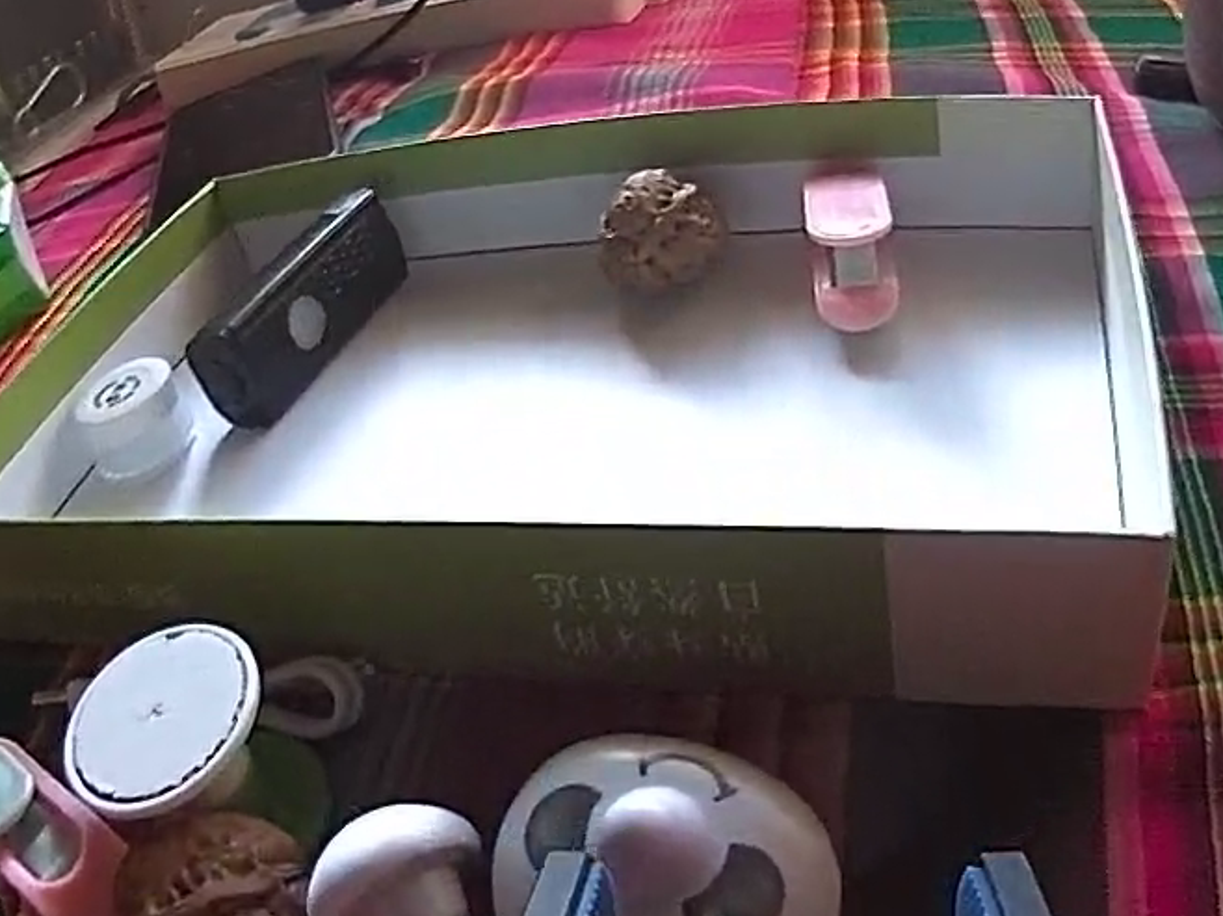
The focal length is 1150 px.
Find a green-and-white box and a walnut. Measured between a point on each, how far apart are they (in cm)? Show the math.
Green-and-white box: at (551, 471), depth ~ 22.0 cm
Walnut: at (664, 236), depth ~ 24.0 cm
Offset in the image plane ~ 5.7 cm
Depth offset = 24.0 - 22.0 = 2.0 cm
Distance = sqrt(offset in the image plane**2 + depth offset**2) = sqrt(5.7**2 + 2.0**2) = 6.0 cm
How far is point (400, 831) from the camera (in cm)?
14.0
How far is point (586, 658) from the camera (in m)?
0.174
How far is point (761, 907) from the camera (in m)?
0.133
